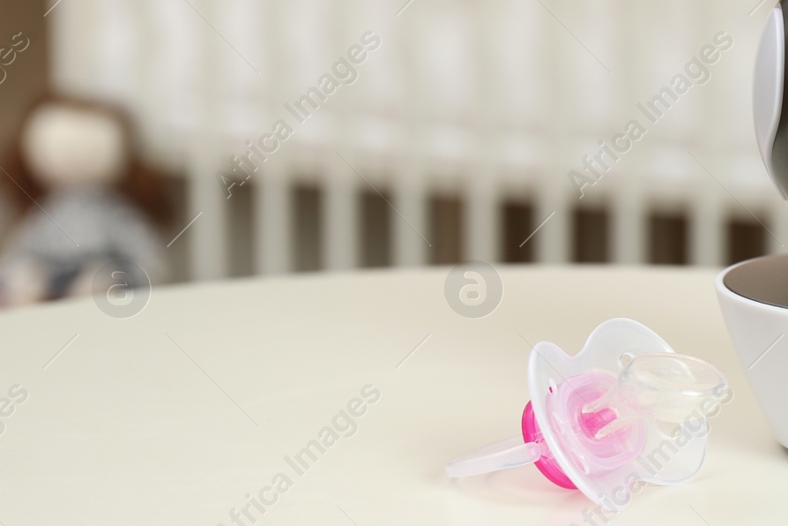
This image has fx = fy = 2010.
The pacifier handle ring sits 46 centimeters from the camera.
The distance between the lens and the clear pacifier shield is 46 centimeters.
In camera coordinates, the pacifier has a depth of 46 centimeters.
